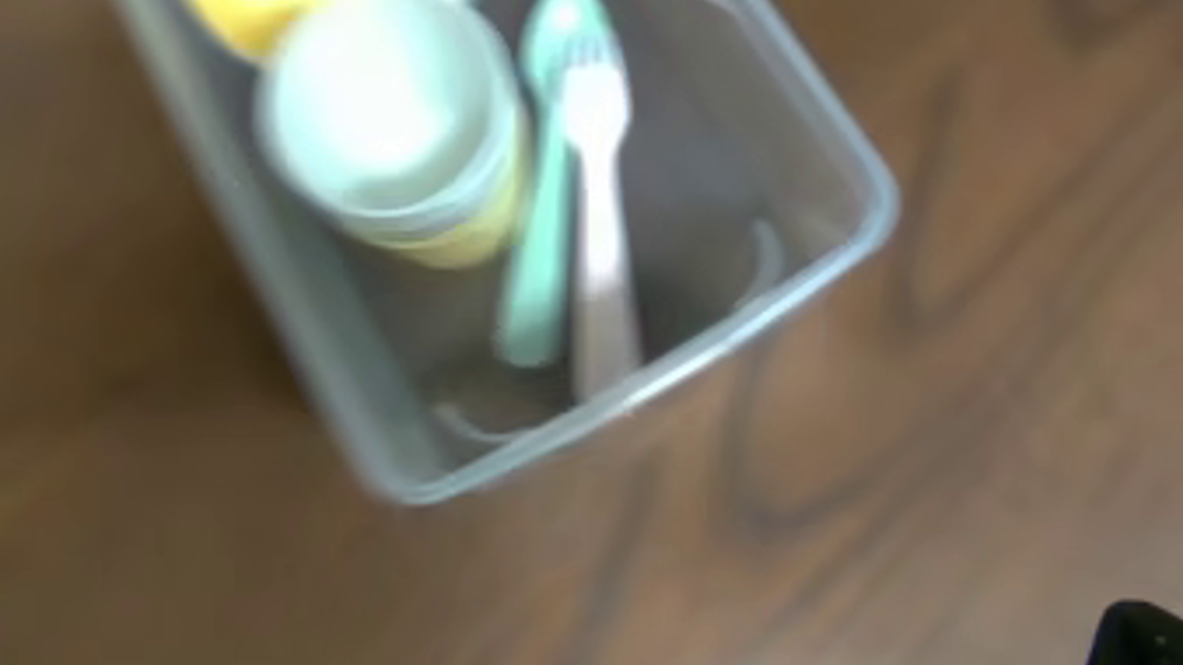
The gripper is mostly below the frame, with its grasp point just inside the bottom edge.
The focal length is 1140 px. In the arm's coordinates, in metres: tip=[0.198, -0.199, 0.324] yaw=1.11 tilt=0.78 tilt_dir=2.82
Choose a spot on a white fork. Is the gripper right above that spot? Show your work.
White fork: pixel (586, 78)
Going straight down, the gripper lands at: (638, 638)
Error right in the image ≈ -0.015 m
Error up in the image ≈ 0.213 m
Image right, in the arm's axes = (cos(yaw), sin(yaw)) = (cos(1.11), sin(1.11)) = (0.445, 0.896)
Image up, in the arm's axes = (-sin(yaw), cos(yaw)) = (-0.896, 0.445)
Move = error right × image right + error up × image up = -0.015 × (0.445, 0.896) + 0.213 × (-0.896, 0.445) = (-0.198, 0.081) m
New position = tip + move = (0.198, -0.199) + (-0.198, 0.081) = (0.000, -0.118) m
Length of the move = √((-0.198)² + 0.081²) = 0.214 m
Lined up (within 0.02 m)? 0.214 ≥ 0.02, so no
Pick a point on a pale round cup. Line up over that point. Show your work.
Pale round cup: pixel (390, 117)
Going straight down, the gripper lands at: (638, 638)
Error right in the image ≈ -0.070 m
Error up in the image ≈ 0.154 m
Image right, in the arm's axes = (cos(yaw), sin(yaw)) = (cos(1.11), sin(1.11)) = (0.445, 0.896)
Image up, in the arm's axes = (-sin(yaw), cos(yaw)) = (-0.896, 0.445)
Move = error right × image right + error up × image up = -0.070 × (0.445, 0.896) + 0.154 × (-0.896, 0.445) = (-0.169, 0.006) m
New position = tip + move = (0.198, -0.199) + (-0.169, 0.006) = (0.029, -0.193) m
Length of the move = √((-0.169)² + 0.006²) = 0.169 m
Already lined up (within 0.02 m)? 0.169 ≥ 0.02, so no
